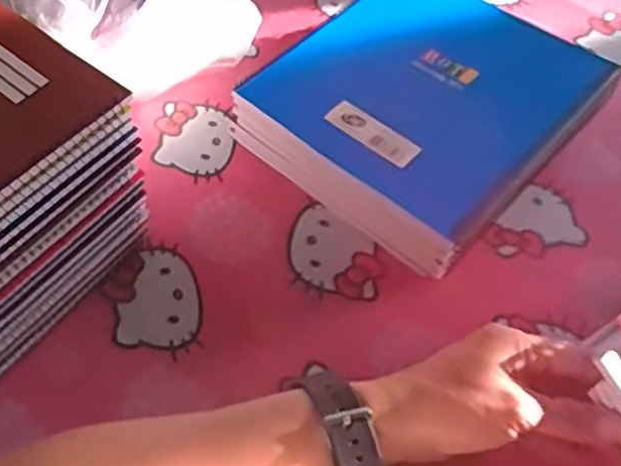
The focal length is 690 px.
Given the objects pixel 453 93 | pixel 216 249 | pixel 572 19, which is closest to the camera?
pixel 216 249

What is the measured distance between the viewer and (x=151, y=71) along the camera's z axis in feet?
1.921

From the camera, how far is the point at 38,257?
0.405 meters

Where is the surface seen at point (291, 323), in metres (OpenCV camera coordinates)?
(-0.016, 0.065, 0.511)

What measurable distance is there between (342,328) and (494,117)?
0.210m

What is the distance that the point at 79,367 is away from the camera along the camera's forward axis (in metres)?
0.459

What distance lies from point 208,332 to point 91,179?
0.149 metres

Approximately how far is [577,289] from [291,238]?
0.693ft

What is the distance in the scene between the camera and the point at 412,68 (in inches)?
23.15

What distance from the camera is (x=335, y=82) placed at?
56.3cm

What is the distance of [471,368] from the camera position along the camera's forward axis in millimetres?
381

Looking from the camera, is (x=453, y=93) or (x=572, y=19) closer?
(x=453, y=93)

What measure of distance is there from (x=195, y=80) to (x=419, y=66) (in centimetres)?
19.5

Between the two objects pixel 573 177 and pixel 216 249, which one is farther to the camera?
pixel 573 177

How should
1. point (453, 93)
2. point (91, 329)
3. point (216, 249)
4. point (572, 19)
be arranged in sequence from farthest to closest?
1. point (572, 19)
2. point (453, 93)
3. point (216, 249)
4. point (91, 329)

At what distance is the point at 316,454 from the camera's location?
1.193 ft

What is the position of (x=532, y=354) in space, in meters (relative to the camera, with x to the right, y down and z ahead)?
(0.111, 0.062, 0.398)

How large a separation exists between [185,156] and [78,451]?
0.302m

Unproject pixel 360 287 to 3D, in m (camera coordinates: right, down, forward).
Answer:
(0.033, 0.040, 0.536)

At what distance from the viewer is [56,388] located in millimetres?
448

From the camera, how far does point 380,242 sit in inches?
22.01

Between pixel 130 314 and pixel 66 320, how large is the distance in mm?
47

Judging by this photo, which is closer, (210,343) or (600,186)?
(210,343)
